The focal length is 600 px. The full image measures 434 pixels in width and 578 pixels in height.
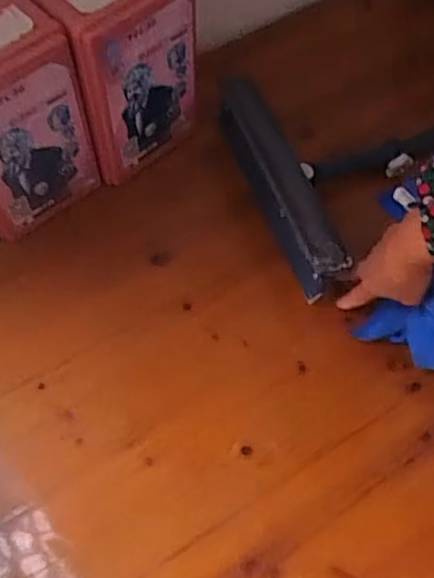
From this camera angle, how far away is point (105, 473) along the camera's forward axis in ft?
1.912

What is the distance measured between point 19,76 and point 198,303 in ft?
0.950

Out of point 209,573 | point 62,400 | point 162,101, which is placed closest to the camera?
point 209,573

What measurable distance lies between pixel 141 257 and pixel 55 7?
26.0 cm

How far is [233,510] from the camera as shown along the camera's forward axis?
0.576 m

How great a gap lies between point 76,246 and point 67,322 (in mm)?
90

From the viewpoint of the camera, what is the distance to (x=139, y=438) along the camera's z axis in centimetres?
60.4

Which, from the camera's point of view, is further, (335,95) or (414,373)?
(335,95)

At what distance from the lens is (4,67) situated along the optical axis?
537 mm

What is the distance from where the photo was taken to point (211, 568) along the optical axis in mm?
549

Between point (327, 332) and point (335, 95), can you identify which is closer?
point (327, 332)

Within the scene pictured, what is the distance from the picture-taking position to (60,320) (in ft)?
2.149

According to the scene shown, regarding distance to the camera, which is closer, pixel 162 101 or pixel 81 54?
pixel 81 54

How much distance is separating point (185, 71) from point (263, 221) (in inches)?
7.34

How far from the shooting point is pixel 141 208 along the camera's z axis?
72.8cm

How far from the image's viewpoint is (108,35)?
0.575 metres

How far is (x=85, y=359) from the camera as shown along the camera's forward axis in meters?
0.640

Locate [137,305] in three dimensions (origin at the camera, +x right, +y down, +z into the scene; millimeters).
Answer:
(-90, 20, 677)

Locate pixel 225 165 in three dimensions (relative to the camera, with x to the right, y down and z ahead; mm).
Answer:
(10, -148, 751)

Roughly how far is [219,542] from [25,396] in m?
0.250

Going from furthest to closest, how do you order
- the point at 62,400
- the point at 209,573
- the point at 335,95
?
the point at 335,95, the point at 62,400, the point at 209,573

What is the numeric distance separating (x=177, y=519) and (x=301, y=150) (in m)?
0.499

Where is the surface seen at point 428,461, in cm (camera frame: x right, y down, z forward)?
(21.4, 17.5, 60.3)
